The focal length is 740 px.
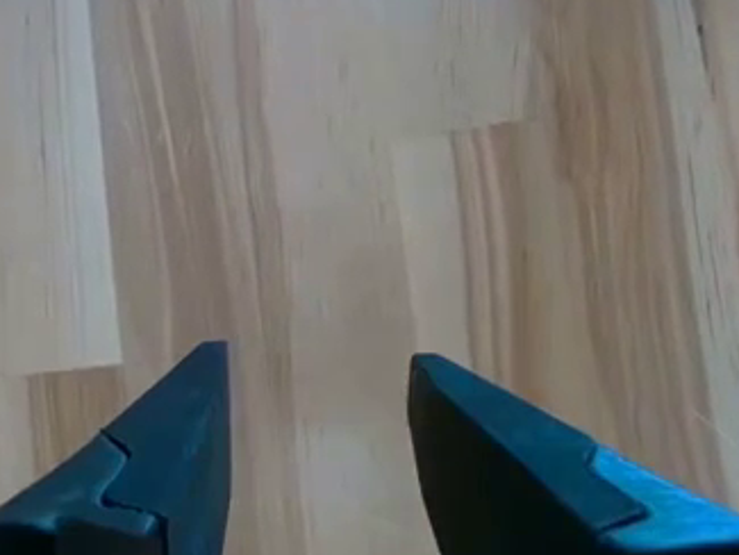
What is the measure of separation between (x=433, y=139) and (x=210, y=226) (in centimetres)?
7.1

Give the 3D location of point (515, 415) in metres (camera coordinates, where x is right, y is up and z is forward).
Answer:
(0.016, -0.016, 0.087)

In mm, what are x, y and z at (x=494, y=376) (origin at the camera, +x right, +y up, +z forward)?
(34, -28, 216)

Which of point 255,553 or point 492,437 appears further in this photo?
point 255,553

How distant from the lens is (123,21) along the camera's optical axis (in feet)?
0.730

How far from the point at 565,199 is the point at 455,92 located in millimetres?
43

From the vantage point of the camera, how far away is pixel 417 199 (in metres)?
0.218

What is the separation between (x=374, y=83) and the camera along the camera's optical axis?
0.720 feet

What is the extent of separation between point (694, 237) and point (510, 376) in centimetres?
6.3

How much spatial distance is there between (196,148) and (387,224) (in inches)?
2.45

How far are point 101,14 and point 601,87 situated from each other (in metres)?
0.153

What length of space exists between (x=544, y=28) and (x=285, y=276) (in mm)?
103

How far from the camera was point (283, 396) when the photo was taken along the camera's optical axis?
217 mm

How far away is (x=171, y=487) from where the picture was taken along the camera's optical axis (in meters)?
0.063

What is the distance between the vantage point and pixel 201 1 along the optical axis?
0.222 m

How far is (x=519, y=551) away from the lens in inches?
2.99

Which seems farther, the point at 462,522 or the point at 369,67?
the point at 369,67

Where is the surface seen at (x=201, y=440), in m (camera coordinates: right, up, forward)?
(-0.017, -0.016, 0.073)

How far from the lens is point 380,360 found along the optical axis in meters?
0.216

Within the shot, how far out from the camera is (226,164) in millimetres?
220

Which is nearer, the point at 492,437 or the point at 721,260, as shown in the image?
the point at 492,437
